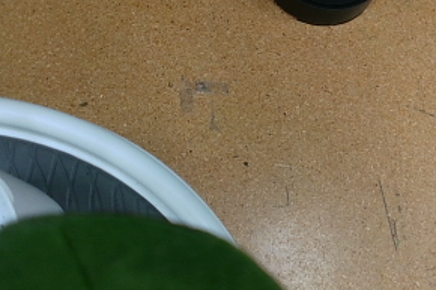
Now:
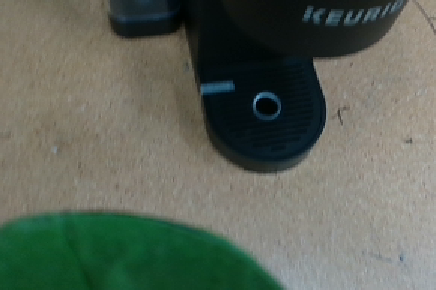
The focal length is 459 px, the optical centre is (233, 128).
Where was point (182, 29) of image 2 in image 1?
out of view
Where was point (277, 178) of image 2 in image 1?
[329, 30]
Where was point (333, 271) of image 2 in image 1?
[376, 119]
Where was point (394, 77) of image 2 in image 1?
out of view
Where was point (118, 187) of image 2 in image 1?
[173, 22]
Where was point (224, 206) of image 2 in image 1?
[276, 51]
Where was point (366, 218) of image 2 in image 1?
[413, 76]
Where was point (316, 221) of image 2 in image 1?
[364, 74]
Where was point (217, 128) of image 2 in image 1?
out of view
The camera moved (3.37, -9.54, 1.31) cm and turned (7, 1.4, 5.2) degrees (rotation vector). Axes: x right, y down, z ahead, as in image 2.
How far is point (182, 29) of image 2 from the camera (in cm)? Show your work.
Match in image 1: out of view, so can't triangulate
Estimated depth ≈ 50.8 cm
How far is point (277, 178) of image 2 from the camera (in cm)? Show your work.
Match in image 1: (329, 30)
Lens distortion: small
Without the rotation = (329, 30) rotated by (-7, -1.4, -5.2) degrees = (309, 80)
Parallax in y = 80 - 178 = -98 px
Pixels from centre = 80 - 128 = -48 px
Depth = (focal length · move down - pixels from centre · move ahead) / parallax = (459 · (-9.54) - (-48) · 1.31) / (-98) = (-4378.86 - (-62.88)) / (-98) = -4315.98 / (-98) = 44.0 cm
